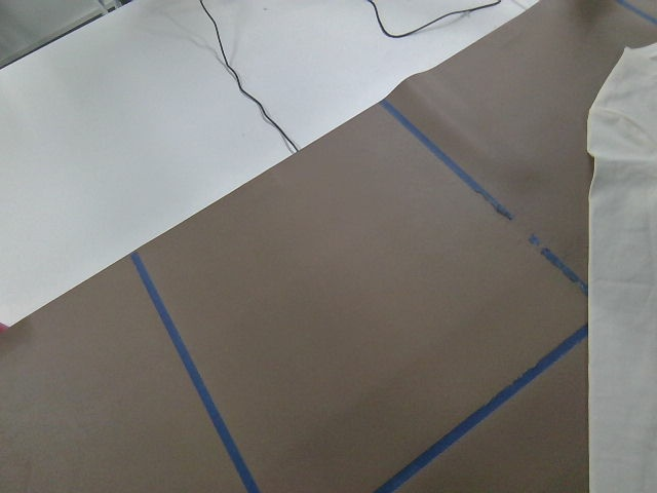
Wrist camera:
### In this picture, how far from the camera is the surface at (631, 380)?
The depth of the surface at (631, 380) is 0.466 metres.

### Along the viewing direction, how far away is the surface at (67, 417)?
The surface at (67, 417) lies at roughly 0.518 metres from the camera.

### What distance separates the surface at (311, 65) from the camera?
The surface at (311, 65) appears at a camera distance of 0.892 metres.

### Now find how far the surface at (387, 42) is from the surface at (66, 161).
The vector from the surface at (66, 161) to the surface at (387, 42) has a length of 0.626 metres.

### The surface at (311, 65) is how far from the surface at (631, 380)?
The 3D distance between the surface at (631, 380) and the surface at (311, 65) comes to 0.716 metres.

